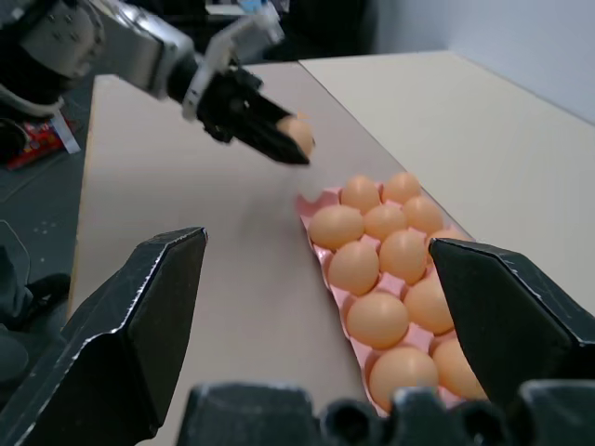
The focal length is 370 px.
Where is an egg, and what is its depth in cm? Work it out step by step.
Position in the image: (376, 321)
Edges: (353, 303), (403, 336)
Size in pixels = √((403 − 353)² + (336 − 303)²) = 60 px
True size ≈ 4.1 cm
Depth = focal length × true size ÷ size in pixels = 370 × 4.1 ÷ 60 = 25.3 cm
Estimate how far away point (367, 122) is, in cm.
59.5
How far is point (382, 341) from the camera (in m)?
0.251
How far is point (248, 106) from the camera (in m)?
0.327
